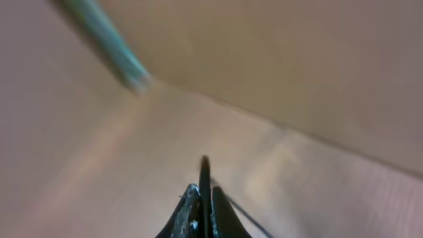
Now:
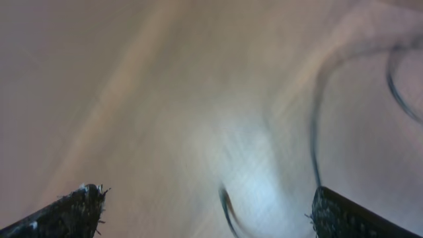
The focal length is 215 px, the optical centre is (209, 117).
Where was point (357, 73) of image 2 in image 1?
[296, 214]
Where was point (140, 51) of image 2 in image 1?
[95, 175]
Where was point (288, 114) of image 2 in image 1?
out of view
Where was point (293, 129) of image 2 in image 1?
out of view
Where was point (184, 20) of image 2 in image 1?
[141, 148]
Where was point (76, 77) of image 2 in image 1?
[15, 204]
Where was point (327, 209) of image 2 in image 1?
on the gripper
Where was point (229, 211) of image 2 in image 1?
out of view
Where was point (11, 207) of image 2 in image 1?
out of view
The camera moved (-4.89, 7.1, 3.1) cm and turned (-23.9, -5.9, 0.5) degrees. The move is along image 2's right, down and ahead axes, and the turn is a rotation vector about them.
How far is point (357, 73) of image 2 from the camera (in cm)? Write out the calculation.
Match in image 1: (296, 214)
Lens distortion: small
Without the rotation = (296, 214) rotated by (23.9, 5.9, -0.5) degrees = (314, 120)
Shift in y = 120 - 73 = 47 px
Pixels from centre = 120 - 117 = 3 px
Depth = (focal length × move down - pixels from centre × move ahead) / shift = (215 × 7.1 - 3 × 3.1) / 47 = (1526.5 - 9.3) / 47 = 1517.2 / 47 = 32.3 cm
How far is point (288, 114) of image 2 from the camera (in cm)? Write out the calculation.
Match in image 1: out of view, so can't triangulate
Estimated depth ≈ 34.3 cm
